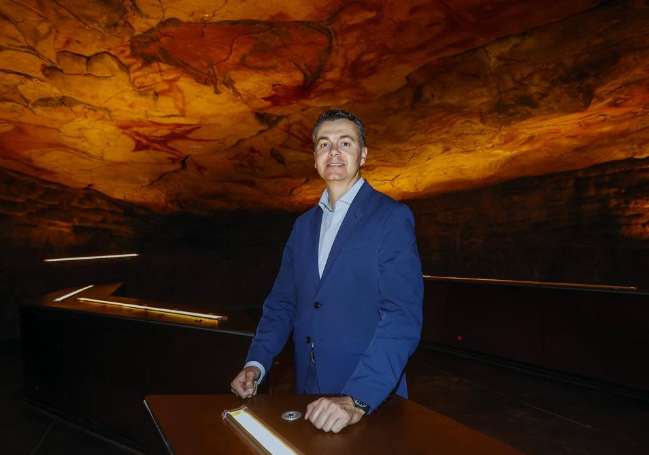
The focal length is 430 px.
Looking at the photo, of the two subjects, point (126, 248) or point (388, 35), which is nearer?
point (388, 35)

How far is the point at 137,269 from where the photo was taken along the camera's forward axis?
783 cm

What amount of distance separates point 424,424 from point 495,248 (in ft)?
22.7

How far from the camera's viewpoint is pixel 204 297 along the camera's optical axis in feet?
28.7

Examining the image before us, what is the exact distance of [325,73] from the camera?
4.15 metres

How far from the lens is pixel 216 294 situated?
29.2 feet

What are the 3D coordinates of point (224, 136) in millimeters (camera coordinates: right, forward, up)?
(-1282, 5423, 1163)

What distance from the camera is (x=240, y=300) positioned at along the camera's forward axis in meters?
9.14

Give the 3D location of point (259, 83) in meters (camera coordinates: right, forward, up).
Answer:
(-0.65, 4.23, 1.44)

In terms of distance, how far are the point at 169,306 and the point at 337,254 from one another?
2597mm

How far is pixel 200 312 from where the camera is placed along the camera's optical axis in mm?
3253

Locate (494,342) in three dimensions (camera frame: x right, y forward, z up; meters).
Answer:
(2.11, 5.30, -1.42)

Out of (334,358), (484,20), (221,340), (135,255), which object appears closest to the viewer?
(334,358)

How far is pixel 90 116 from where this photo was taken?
15.5 ft

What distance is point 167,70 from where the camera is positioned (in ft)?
13.2

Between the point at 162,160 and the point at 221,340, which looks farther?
the point at 162,160

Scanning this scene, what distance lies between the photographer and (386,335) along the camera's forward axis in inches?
49.9

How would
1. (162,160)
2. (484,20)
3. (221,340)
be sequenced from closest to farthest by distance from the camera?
1. (221,340)
2. (484,20)
3. (162,160)

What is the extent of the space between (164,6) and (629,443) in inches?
185

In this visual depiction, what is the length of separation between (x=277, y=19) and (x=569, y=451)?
388 cm

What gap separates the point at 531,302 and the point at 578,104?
7.41ft

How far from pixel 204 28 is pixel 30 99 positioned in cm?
218

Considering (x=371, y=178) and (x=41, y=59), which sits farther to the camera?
(x=371, y=178)
